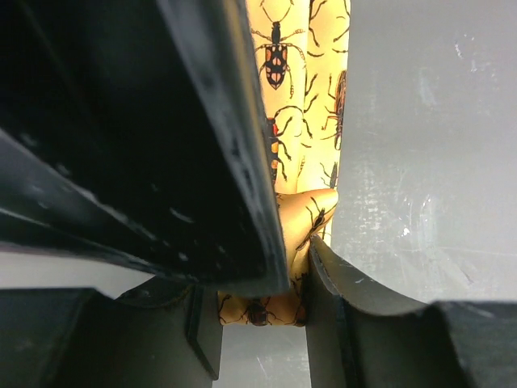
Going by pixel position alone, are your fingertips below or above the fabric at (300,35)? Below
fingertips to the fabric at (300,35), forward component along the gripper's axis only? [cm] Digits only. 3
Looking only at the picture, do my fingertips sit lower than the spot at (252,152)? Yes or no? Yes
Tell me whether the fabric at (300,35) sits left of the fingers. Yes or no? No
